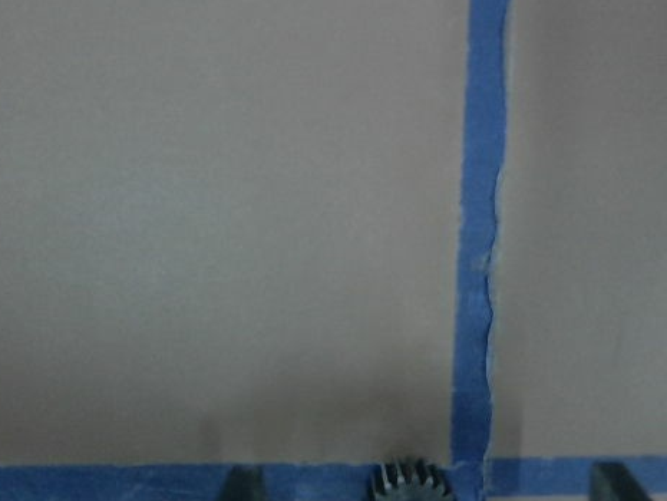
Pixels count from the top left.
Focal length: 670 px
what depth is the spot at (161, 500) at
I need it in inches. Estimated at 6.2in.
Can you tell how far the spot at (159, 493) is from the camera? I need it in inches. Looks like 6.2in.
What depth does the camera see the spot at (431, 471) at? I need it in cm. It's 15.3cm away.
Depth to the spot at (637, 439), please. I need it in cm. The depth is 16.0cm.
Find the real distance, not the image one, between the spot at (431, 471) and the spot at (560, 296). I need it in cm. Somewhere around 5.1cm.
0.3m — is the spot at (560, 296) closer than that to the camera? Yes
